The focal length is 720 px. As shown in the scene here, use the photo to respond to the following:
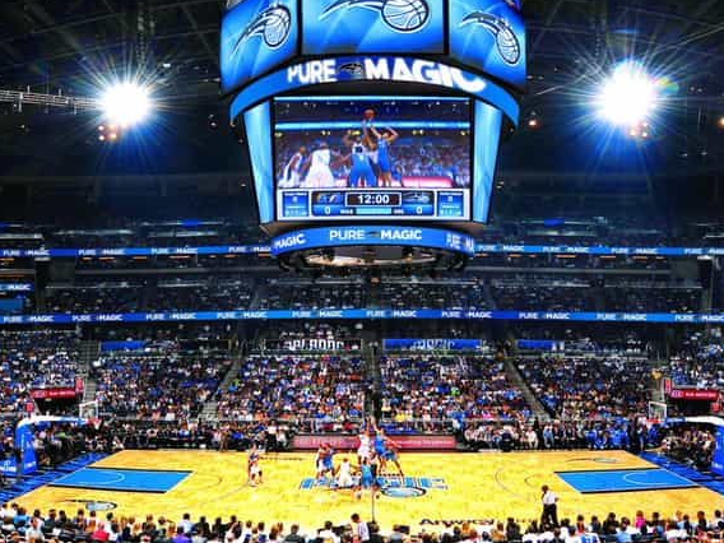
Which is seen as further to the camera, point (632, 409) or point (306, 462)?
point (632, 409)

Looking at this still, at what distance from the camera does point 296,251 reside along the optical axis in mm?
15691

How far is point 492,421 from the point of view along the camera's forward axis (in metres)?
36.6

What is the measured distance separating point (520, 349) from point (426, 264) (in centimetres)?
3178

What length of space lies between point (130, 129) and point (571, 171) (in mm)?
33082

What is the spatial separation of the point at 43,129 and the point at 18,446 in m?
24.4

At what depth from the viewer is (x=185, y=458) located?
3270cm

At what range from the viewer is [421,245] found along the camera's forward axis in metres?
14.8

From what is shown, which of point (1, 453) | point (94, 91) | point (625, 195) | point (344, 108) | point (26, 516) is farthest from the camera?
point (625, 195)

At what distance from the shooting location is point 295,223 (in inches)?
597

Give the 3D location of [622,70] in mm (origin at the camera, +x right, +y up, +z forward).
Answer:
(10262, 7900, 27677)

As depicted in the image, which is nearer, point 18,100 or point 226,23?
point 226,23

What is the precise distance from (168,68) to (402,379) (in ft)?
71.0

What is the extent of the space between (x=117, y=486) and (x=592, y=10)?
82.5ft

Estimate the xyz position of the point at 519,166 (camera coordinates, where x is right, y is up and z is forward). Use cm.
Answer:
(1239, 827, 5573)

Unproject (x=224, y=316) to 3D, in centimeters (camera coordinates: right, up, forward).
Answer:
(-895, -295, 4720)

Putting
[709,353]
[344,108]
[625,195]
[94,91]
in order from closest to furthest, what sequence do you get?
[344,108], [94,91], [709,353], [625,195]

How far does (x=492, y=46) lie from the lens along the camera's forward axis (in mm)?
14451

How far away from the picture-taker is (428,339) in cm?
4891

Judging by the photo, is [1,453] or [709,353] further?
[709,353]

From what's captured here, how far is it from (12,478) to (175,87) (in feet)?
68.1

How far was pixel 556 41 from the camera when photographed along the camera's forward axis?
3117 centimetres

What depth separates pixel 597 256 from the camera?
54055 millimetres
